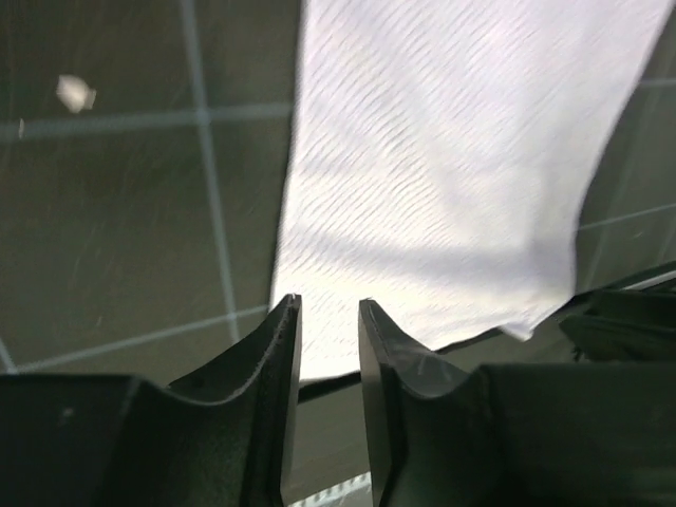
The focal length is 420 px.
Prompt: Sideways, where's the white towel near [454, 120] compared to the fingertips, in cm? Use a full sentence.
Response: The side-to-side move that centers the gripper on the white towel near [454, 120] is 7.0 centimeters to the right.

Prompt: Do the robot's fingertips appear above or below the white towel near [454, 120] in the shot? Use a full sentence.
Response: In the shot, the robot's fingertips are below the white towel near [454, 120].

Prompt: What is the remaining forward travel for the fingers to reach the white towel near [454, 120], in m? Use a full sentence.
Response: Projected onto the approach axis, the distance from the fingertips to the white towel near [454, 120] comes to 0.128 meters.

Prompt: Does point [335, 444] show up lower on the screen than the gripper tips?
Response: Yes.

